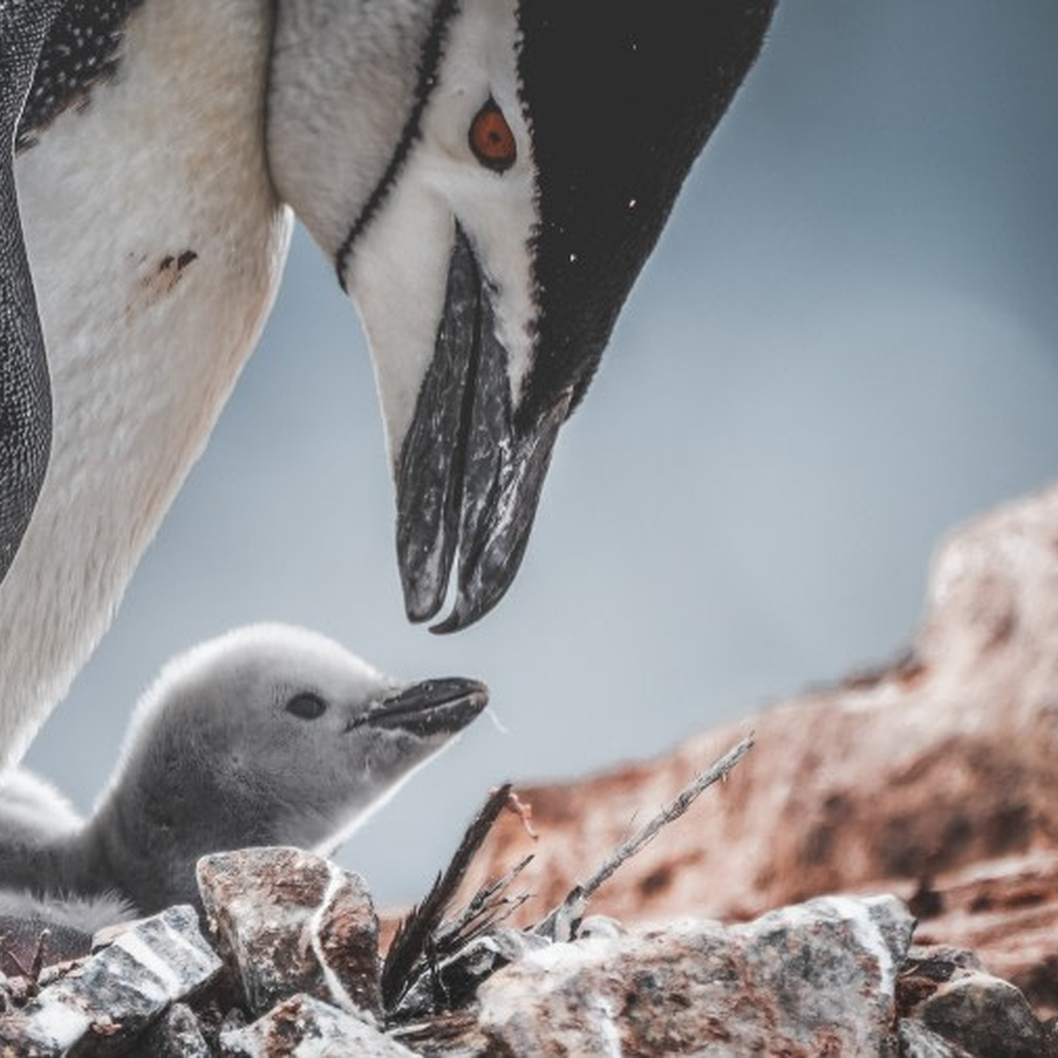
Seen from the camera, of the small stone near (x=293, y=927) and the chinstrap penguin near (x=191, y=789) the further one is the chinstrap penguin.
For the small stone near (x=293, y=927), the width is 3.3 cm.
